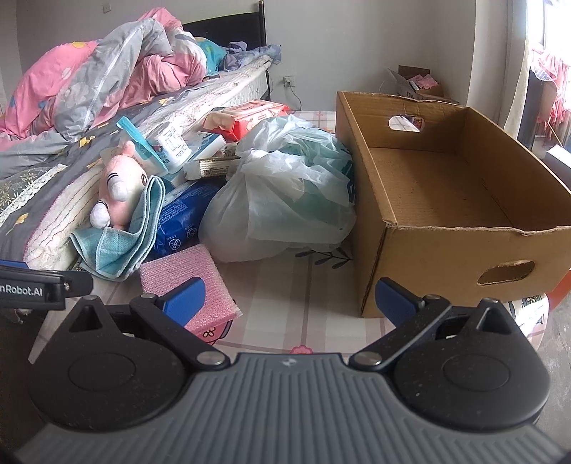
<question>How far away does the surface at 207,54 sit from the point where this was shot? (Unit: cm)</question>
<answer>130.8 cm</answer>
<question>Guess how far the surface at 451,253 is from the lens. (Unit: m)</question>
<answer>0.184 m</answer>
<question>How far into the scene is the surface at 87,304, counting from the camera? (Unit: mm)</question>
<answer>69 mm</answer>
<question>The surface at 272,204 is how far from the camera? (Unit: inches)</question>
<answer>10.7 in</answer>
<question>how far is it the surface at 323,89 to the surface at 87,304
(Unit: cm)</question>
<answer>217.5 cm</answer>
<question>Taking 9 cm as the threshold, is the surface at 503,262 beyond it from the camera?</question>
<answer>Yes</answer>
